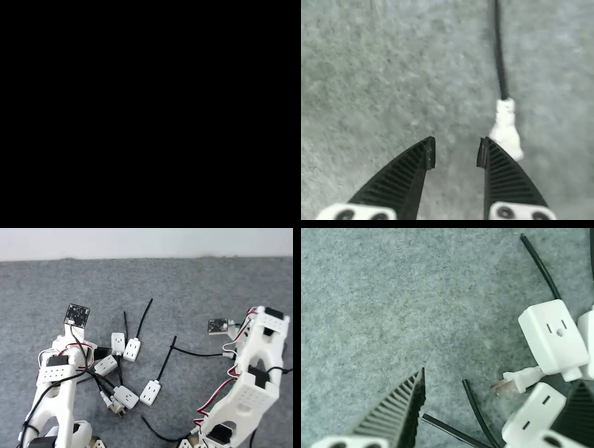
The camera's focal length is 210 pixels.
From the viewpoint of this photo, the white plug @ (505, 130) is 135 millimeters away.
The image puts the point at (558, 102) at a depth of 123 millimeters.
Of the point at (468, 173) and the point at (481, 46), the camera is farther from the point at (468, 173).
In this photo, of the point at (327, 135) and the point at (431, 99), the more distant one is the point at (327, 135).
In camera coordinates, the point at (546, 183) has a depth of 147 millimeters.
